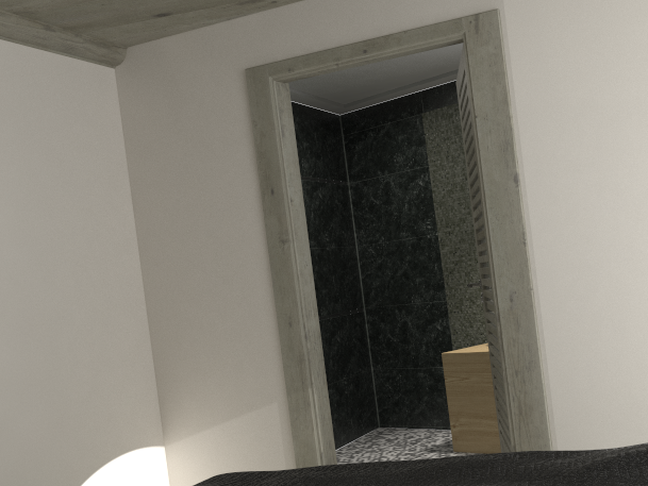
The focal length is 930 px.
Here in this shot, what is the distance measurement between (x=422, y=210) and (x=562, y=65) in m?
3.58

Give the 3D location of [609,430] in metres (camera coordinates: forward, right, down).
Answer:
(4.11, 1.29, 0.87)

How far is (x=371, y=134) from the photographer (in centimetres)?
815

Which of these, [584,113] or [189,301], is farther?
[189,301]

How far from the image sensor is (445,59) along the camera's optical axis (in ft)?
22.0

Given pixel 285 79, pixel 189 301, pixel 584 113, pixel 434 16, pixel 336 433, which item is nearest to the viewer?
pixel 584 113

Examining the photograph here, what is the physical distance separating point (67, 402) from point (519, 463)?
10.1 feet

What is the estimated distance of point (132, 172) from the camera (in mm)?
5687

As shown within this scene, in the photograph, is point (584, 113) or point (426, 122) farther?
point (426, 122)

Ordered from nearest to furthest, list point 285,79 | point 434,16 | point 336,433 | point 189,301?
point 434,16 < point 285,79 < point 189,301 < point 336,433

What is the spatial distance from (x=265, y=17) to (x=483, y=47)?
4.24ft

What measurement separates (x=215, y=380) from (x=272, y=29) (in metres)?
1.93

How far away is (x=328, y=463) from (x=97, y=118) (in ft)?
7.45

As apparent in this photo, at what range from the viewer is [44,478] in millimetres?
4802

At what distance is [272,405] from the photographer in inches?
204

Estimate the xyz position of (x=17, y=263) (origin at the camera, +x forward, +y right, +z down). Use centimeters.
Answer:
(486, -142, 10)

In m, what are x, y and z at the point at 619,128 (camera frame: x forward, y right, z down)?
(4.07, 1.32, -0.53)

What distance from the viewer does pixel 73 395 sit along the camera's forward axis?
5058mm

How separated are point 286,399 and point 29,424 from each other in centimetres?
121

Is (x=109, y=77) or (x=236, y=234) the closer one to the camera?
(x=236, y=234)

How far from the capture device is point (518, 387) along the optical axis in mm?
4310

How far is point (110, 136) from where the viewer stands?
5607 millimetres

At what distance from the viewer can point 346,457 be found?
23.5ft
